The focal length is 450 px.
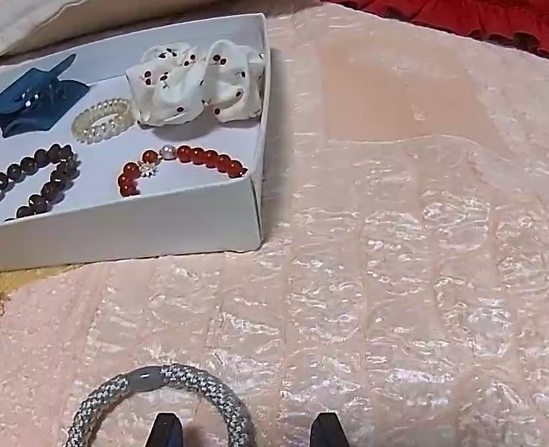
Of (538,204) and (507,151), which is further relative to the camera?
(507,151)

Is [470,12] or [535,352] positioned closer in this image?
[535,352]

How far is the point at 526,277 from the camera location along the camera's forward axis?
152 millimetres

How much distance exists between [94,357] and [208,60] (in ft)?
0.506

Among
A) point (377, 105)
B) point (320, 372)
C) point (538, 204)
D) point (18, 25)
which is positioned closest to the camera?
point (320, 372)

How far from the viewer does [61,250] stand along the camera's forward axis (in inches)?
6.77

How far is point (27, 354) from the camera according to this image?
0.487ft

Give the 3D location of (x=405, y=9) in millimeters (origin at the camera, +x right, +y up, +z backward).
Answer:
(118, 197, -361)

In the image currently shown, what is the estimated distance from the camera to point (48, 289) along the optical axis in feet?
0.563

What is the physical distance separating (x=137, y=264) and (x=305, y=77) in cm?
17.0

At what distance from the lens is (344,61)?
0.959 ft

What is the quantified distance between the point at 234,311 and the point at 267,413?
40 mm

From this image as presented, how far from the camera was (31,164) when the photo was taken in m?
0.237

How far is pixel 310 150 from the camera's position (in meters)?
0.220

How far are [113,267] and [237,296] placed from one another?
0.057 m

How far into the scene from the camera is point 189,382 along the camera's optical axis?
0.133 m

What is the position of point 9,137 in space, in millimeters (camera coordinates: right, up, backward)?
(-189, 72, -283)
